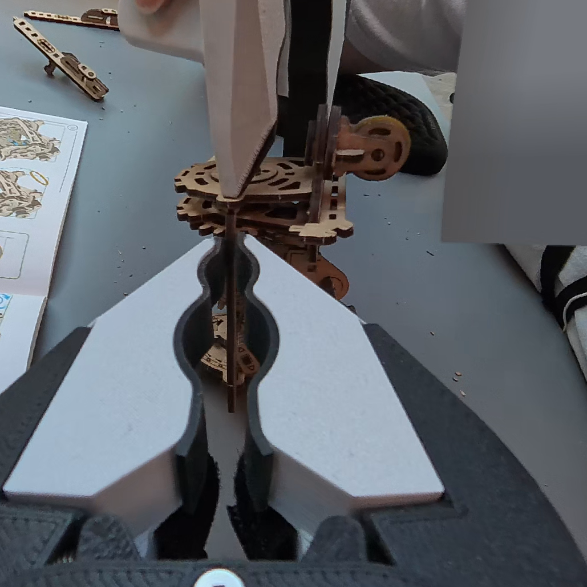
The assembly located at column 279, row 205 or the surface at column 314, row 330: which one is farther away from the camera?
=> assembly located at column 279, row 205
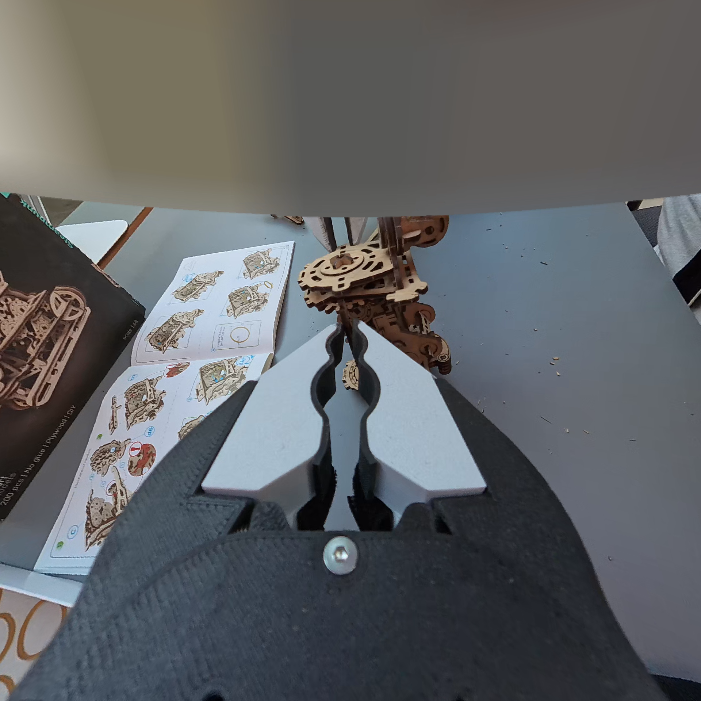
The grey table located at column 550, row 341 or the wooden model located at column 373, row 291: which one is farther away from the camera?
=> grey table
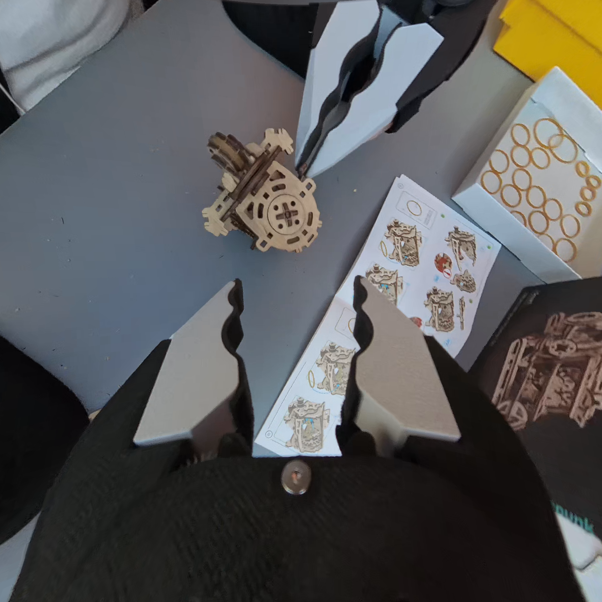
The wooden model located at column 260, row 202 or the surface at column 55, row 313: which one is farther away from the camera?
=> surface at column 55, row 313
